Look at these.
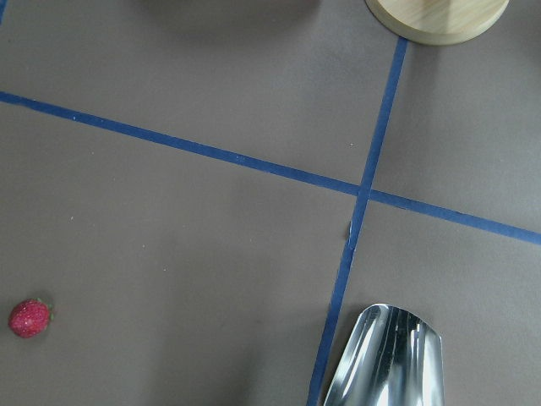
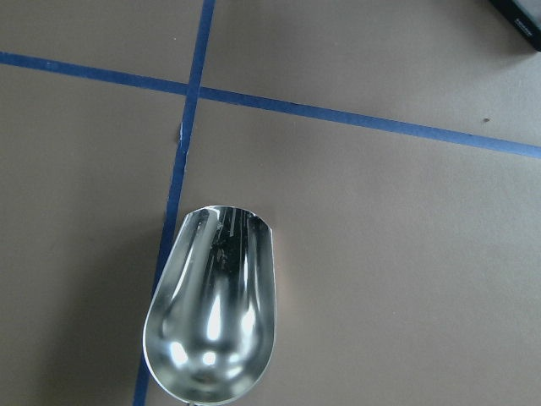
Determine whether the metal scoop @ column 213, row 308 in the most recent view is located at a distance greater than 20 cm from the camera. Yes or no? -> Yes
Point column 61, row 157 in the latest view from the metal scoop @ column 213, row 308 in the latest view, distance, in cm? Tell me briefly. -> It's about 18.0 cm.
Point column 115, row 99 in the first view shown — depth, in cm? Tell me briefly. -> 38.3 cm, roughly.
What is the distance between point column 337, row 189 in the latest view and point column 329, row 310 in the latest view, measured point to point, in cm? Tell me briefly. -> About 10.6 cm.
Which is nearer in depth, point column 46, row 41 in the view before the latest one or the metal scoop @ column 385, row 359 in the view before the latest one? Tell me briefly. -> The metal scoop @ column 385, row 359 in the view before the latest one is nearer.
